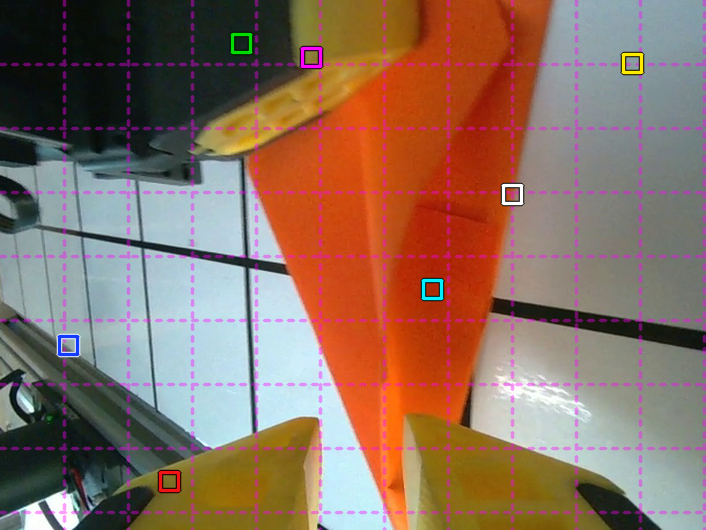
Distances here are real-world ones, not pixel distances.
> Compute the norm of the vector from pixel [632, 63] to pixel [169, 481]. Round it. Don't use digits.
Eleven centimetres
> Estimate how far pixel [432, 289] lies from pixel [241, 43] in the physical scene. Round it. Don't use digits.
Seven centimetres
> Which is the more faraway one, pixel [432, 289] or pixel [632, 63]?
Pixel [432, 289]
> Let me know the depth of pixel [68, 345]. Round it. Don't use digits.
Thirty-seven centimetres
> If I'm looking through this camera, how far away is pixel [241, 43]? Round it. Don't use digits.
Nine centimetres
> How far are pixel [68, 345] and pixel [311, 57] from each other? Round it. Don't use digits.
Thirty-eight centimetres
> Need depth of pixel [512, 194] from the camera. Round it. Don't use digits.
Eleven centimetres
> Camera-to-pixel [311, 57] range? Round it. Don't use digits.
Nine centimetres
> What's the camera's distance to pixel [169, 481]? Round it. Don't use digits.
Seven centimetres
